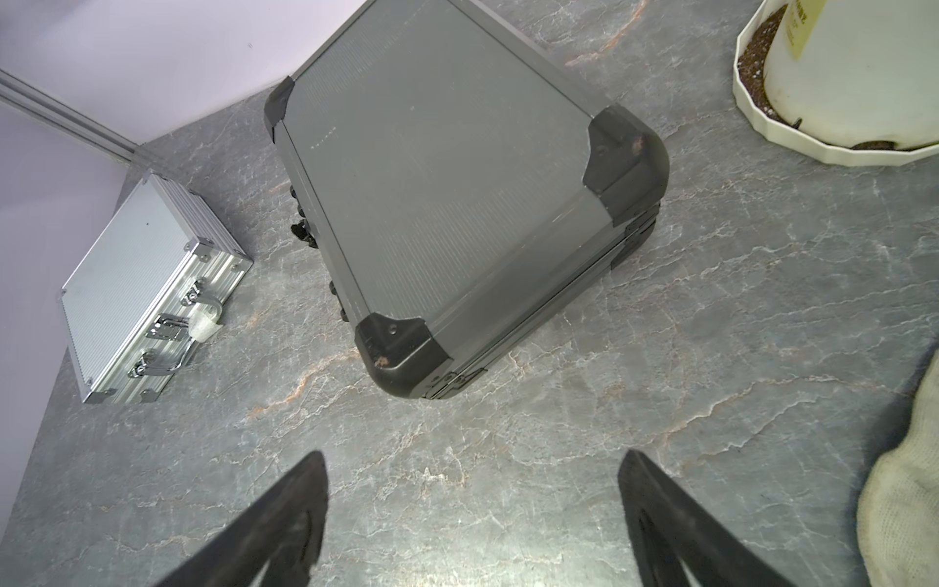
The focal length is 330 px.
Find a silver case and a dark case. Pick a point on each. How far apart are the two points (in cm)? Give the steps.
Silver case: at (137, 264), depth ≈ 39.7 cm
Dark case: at (441, 168), depth ≈ 22.0 cm
Difference across the image ≈ 38.8 cm
Depth difference = 39.7 - 22.0 = 17.7 cm
Total distance = √(difference across the image² + depth difference²) = √(38.8² + 17.7²) = 42.6 cm
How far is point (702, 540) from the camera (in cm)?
6.5
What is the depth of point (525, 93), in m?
0.212
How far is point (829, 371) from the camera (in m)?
0.203
